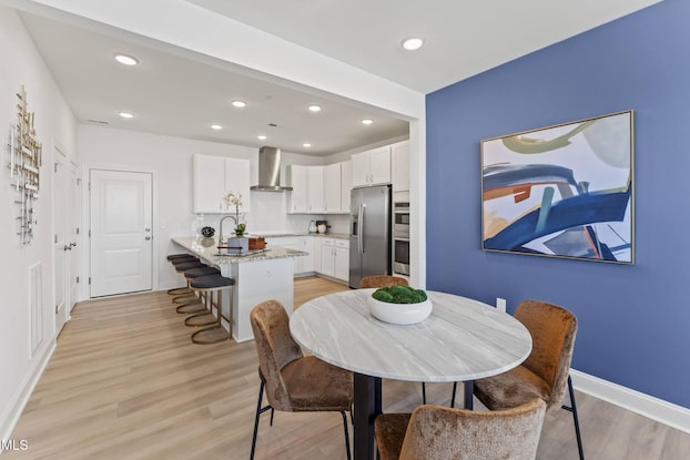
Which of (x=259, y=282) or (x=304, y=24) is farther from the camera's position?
(x=259, y=282)

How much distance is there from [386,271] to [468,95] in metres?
2.47

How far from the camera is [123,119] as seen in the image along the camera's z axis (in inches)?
170

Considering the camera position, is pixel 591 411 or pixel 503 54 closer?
pixel 591 411

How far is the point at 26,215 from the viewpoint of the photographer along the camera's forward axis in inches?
85.5

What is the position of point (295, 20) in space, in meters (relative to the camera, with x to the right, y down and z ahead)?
(-0.34, -1.43, 2.14)

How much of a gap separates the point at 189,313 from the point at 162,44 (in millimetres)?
3216

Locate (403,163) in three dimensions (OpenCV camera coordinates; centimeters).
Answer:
(81, -92, 436)

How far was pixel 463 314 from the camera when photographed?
1.67 meters

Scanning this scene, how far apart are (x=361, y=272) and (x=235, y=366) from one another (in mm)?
2616

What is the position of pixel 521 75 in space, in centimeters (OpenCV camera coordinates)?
(147, -128, 261)

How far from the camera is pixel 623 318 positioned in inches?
84.2

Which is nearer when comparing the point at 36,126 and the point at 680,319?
the point at 680,319

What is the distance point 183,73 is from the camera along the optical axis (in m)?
2.92

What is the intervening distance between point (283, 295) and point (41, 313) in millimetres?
2022

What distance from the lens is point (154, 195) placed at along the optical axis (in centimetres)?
509

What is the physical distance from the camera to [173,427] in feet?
6.31

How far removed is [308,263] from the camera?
6.38 meters

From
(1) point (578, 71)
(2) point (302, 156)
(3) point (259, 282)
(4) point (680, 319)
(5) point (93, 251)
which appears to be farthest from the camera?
(2) point (302, 156)

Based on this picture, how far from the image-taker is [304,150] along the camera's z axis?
6.33 meters

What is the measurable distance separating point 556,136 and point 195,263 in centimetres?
425

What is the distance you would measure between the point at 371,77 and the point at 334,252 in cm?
347

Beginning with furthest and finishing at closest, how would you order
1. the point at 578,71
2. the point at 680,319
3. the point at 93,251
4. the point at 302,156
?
the point at 302,156, the point at 93,251, the point at 578,71, the point at 680,319
